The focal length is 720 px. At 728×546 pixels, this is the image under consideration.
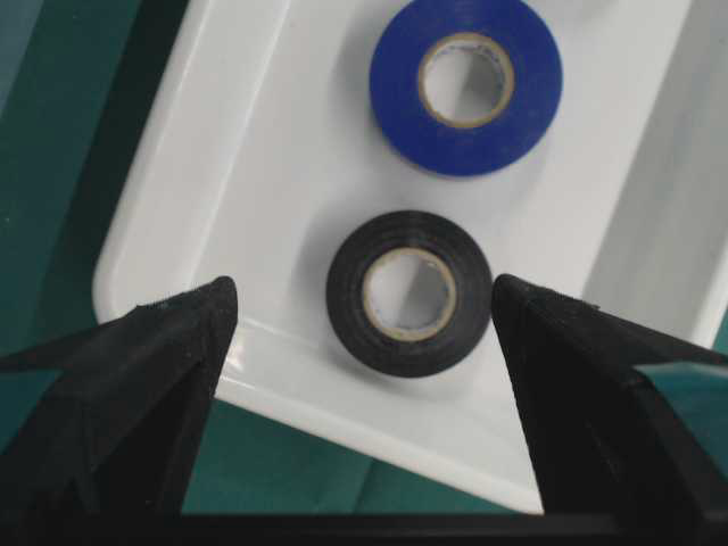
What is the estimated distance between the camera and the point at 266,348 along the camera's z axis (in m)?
0.301

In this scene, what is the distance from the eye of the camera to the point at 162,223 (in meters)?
0.283

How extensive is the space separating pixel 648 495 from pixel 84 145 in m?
0.278

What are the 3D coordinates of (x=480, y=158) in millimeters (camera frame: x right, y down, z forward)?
(50, -42, 283)

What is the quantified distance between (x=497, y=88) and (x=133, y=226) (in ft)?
0.500

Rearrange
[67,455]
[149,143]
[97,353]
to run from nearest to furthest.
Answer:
[67,455] → [97,353] → [149,143]

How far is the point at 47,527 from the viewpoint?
8.5 centimetres

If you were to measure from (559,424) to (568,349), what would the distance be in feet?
0.073

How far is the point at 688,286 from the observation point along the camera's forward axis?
0.896 feet

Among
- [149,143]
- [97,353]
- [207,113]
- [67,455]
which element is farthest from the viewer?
[207,113]

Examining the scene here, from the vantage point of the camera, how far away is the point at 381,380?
0.997 feet

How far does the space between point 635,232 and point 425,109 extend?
0.337 ft

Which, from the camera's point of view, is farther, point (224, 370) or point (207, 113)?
point (207, 113)

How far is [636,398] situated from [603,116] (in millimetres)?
230

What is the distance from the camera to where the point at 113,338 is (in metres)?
0.117

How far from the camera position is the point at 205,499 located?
0.313 m

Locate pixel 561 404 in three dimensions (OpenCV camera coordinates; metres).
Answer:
(0.038, 0.025, 0.132)

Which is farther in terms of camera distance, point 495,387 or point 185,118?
point 495,387

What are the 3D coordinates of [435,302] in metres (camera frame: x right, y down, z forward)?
(0.034, 0.015, 0.305)

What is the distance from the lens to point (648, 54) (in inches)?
11.78

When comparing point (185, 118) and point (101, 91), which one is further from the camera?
point (101, 91)

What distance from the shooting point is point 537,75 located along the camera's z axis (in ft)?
0.921
